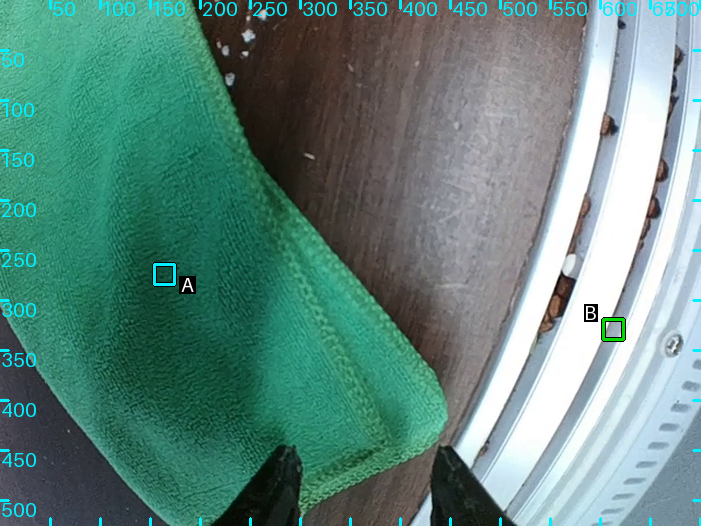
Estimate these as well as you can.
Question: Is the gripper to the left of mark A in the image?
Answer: Nope

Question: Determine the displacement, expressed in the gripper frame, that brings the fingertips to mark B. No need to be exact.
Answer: Go 9 centimeters to the right, 2 centimeters up and 3 centimeters forward.

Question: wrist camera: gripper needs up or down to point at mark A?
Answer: Nudge it up.

